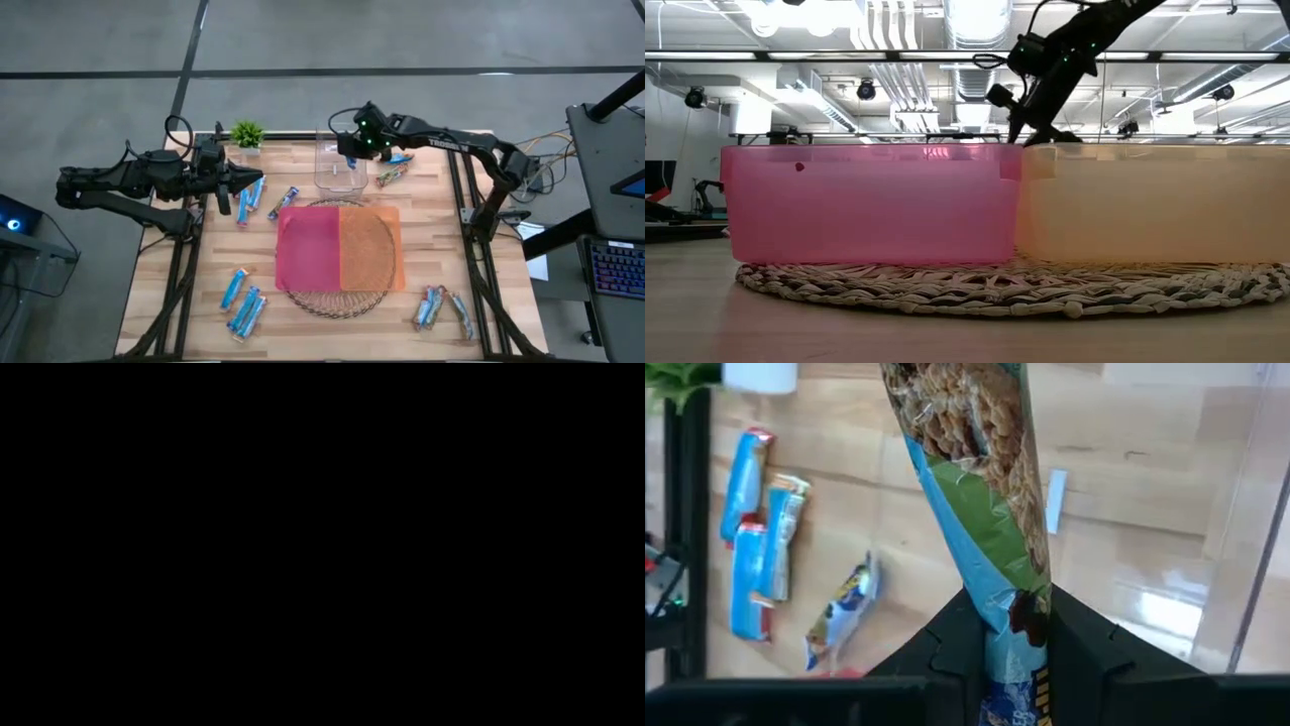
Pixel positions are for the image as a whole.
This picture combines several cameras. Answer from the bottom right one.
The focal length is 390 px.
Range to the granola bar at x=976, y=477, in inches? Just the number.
2.8

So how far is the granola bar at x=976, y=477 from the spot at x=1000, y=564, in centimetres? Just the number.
1.8

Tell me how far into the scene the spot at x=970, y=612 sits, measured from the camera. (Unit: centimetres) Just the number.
8.2

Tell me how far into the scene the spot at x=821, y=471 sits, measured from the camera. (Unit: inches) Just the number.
14.0

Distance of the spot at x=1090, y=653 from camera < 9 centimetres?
Yes.

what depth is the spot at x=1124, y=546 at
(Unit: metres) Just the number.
0.217

